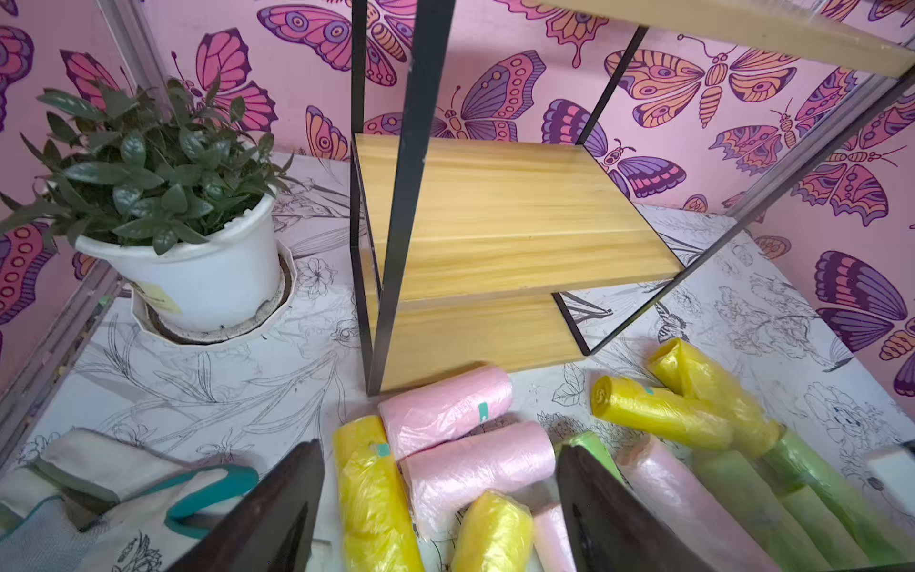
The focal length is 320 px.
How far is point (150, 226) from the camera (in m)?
0.223
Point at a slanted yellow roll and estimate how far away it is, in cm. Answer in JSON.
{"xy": [493, 546], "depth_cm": 25.3}
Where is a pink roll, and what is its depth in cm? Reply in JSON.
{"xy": [433, 413], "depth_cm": 31.0}
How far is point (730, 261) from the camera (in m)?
0.660
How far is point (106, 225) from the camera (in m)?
0.226
